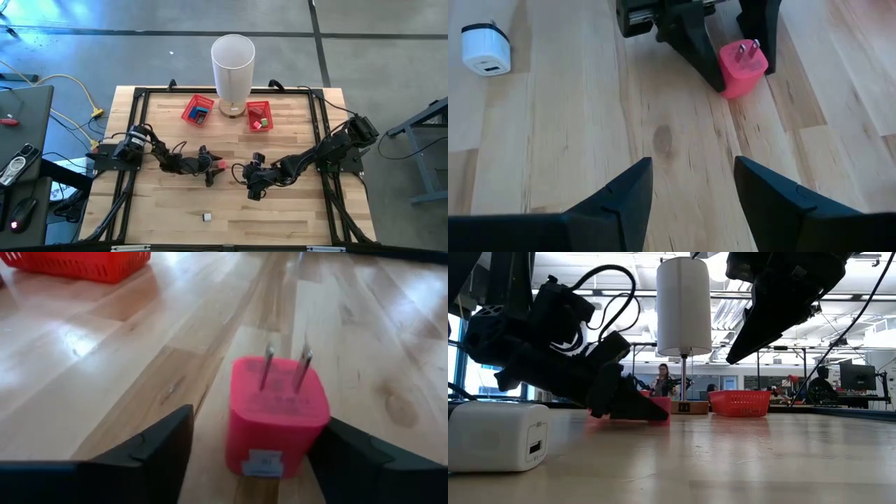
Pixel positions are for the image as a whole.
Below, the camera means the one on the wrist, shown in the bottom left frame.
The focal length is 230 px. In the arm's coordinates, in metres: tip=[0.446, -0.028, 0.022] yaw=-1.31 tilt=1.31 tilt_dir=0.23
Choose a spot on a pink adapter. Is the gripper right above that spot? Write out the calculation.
Pink adapter: at (279, 409)
Where the gripper would land: (246, 419)
Gap right in the image ≈ 0.004 m
Gap up in the image ≈ -0.023 m, after correcting for the viewing angle (in raw pixels, the point is above the landing spot)
Image right, in the arm's axes = (cos(yaw), sin(yaw)) = (cos(-1.31), sin(-1.31)) = (0.258, -0.966)
Image up, in the arm's axes = (-sin(yaw), cos(yaw)) = (0.966, 0.258)
Move = gap right × image right + gap up × image up = 0.004 × (0.258, -0.966) + (-0.023) × (0.966, 0.258) = (-0.021, -0.010) m
New position = tip + move = (0.446, -0.028) + (-0.021, -0.010) = (0.425, -0.038) m
Distance to move = √((-0.021)² + (-0.010)²) = 0.023 m
Lined up (within 0.02 m)? 0.023 ≥ 0.02, so no
